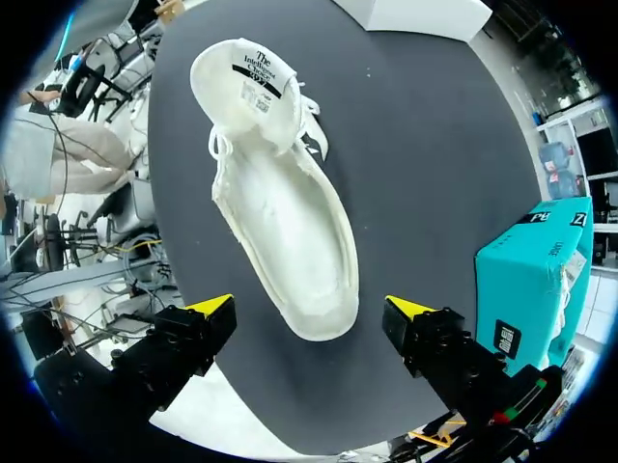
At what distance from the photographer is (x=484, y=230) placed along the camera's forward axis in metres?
0.22

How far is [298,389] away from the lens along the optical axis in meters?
0.23

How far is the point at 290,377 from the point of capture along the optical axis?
0.759 ft

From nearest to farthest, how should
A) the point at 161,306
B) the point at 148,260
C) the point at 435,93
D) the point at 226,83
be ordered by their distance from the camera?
the point at 226,83, the point at 435,93, the point at 161,306, the point at 148,260

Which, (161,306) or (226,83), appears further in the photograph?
(161,306)

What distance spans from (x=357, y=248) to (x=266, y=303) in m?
0.13

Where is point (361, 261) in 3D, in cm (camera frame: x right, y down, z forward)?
(5.8, 3.9, 22.6)

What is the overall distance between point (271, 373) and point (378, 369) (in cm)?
15.1

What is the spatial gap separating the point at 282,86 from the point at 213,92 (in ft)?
0.14

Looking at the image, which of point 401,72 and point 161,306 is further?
point 161,306

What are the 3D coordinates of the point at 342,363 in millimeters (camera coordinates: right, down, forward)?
(43, 182, 229)

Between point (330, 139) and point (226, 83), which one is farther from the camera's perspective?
point (330, 139)

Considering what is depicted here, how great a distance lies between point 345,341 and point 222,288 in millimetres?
168

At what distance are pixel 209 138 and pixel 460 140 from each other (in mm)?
353

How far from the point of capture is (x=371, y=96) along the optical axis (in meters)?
0.22

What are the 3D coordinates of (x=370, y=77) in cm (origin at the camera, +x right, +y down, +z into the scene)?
(8.4, -21.1, 22.2)

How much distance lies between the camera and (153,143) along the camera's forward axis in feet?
0.75

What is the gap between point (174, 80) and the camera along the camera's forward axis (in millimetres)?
227

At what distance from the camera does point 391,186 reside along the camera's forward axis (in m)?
0.22

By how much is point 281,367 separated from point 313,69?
1.355 ft

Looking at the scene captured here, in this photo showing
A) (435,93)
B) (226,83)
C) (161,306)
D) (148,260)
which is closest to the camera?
(226,83)

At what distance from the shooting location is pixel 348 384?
0.23m

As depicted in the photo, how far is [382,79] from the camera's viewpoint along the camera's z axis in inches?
8.73
